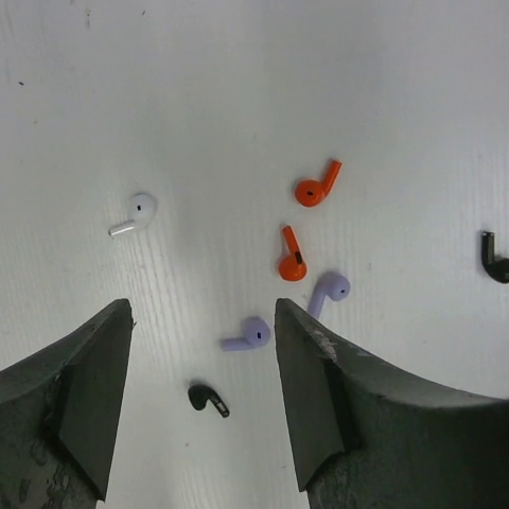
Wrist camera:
Which way should I jog the tool to line it up with the white earbud seen at (x=143, y=204), left or right?

Pretty sure it's left.

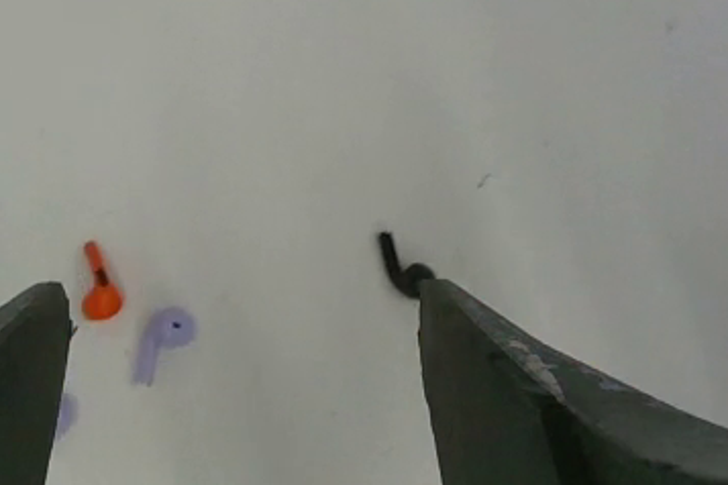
Which way should I jog the tool to line it up with the lilac earbud seen at (x=170, y=329), left or right?

Pretty sure it's left.

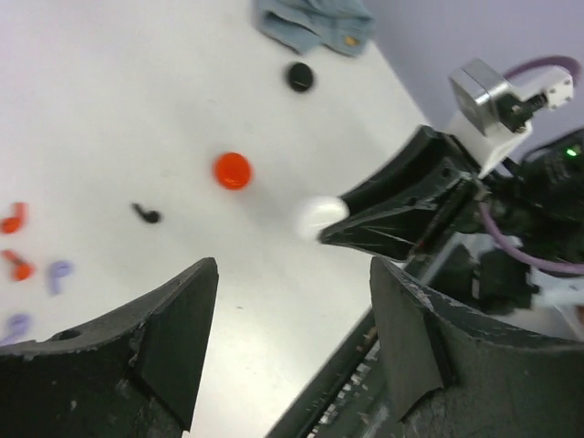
Which way should I jog the tool to line it up with the red disc, left or right?

Pretty sure it's left.

